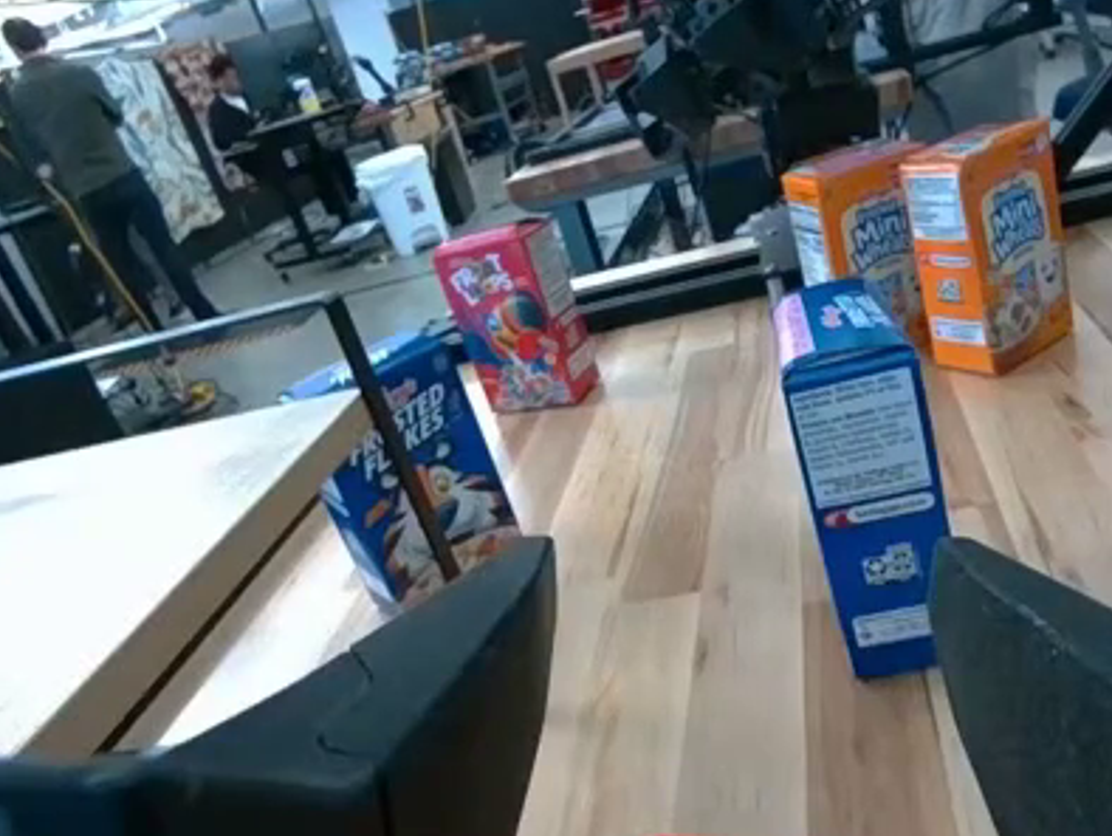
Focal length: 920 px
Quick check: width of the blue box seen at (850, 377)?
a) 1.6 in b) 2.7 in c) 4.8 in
a)
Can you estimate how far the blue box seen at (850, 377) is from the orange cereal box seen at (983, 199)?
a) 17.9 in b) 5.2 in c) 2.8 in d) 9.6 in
d)
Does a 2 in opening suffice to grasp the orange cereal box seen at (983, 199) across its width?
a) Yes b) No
b)
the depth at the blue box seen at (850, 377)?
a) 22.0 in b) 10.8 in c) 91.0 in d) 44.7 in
b)
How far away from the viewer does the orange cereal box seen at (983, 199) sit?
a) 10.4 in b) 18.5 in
b)
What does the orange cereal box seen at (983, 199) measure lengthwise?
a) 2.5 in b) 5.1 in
b)
